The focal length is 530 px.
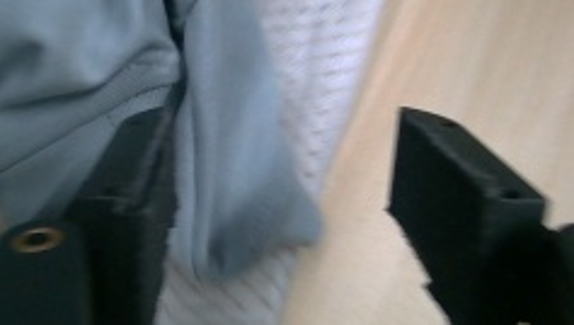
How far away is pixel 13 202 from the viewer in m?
0.13

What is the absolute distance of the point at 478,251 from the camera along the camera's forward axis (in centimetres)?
7.6

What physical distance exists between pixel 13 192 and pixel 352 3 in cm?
12.6

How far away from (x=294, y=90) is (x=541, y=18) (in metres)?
0.10

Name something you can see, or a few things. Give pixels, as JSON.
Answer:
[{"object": "garment", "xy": [42, 30]}]

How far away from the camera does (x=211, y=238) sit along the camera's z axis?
143 millimetres

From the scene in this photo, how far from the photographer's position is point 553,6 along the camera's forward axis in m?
0.21

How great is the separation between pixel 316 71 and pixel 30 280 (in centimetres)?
13.3

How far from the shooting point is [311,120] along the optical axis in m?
0.17

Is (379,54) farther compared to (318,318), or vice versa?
(379,54)

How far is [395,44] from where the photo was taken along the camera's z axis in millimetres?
190

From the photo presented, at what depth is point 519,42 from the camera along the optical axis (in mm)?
200

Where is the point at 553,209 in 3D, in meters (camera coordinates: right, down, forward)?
(0.085, 0.015, 0.180)

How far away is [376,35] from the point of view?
0.621 ft

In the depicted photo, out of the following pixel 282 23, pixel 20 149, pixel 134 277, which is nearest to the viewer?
pixel 134 277

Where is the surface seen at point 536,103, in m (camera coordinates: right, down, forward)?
(0.087, -0.021, 0.192)

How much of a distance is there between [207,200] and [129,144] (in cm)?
5.3

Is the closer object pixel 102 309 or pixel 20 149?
pixel 102 309
